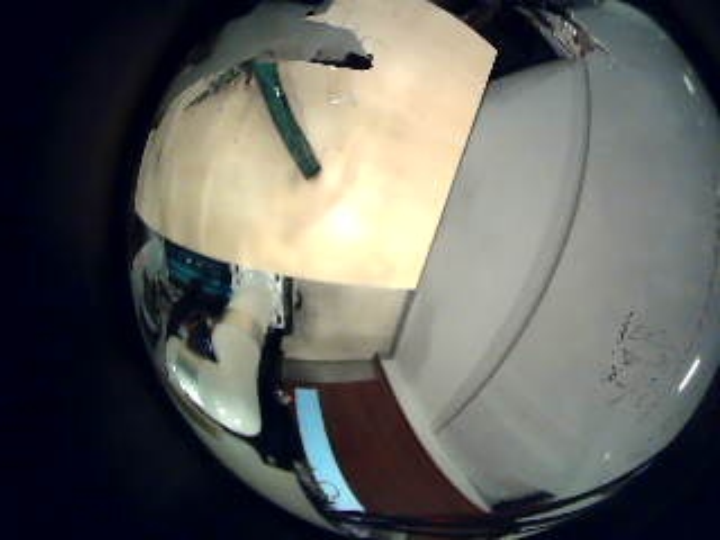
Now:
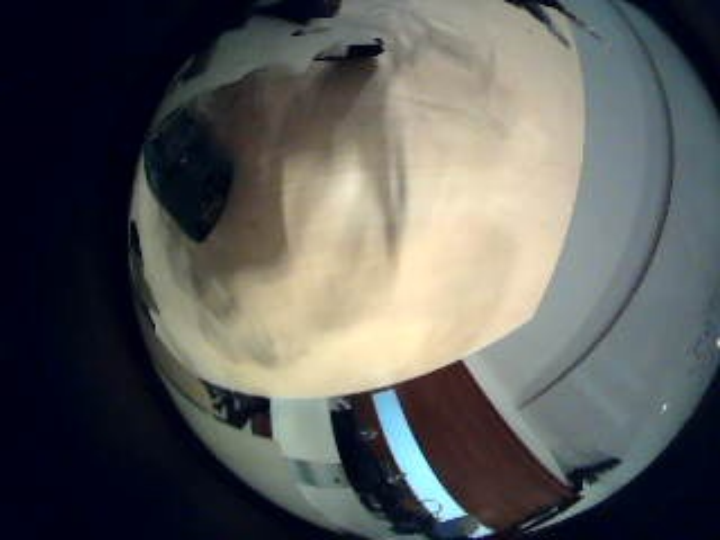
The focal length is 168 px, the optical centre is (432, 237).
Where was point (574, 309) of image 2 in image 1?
[482, 331]
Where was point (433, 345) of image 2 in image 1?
[350, 258]
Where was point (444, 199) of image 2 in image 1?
[368, 196]
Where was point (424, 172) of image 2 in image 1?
[364, 187]
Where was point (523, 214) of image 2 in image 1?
[398, 212]
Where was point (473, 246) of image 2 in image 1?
[374, 215]
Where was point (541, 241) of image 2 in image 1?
[411, 230]
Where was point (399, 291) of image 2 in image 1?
[346, 219]
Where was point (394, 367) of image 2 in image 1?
[329, 263]
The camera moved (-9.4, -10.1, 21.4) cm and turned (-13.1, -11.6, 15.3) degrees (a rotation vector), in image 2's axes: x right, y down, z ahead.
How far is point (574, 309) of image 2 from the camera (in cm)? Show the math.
In image 1: (482, 331)
Lens distortion: too large to triangulate
Depth: about 50.9 cm
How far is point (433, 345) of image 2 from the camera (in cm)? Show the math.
In image 1: (350, 258)
Lens distortion: too large to triangulate
Depth: about 14.0 cm
